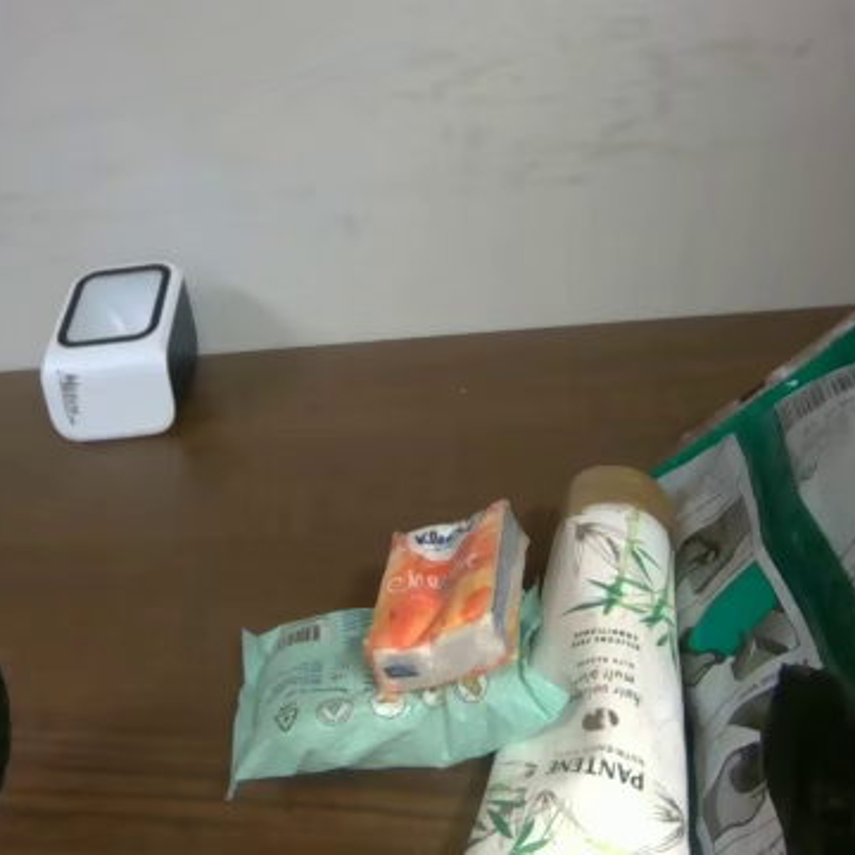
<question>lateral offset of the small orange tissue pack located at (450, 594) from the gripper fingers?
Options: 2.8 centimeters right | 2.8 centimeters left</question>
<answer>2.8 centimeters right</answer>
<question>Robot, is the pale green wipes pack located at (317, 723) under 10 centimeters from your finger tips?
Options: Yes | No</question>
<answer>No</answer>
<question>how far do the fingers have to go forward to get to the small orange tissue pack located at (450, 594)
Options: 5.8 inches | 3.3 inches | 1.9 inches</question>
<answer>5.8 inches</answer>
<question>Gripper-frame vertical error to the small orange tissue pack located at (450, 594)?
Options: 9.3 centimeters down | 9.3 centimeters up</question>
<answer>9.3 centimeters down</answer>
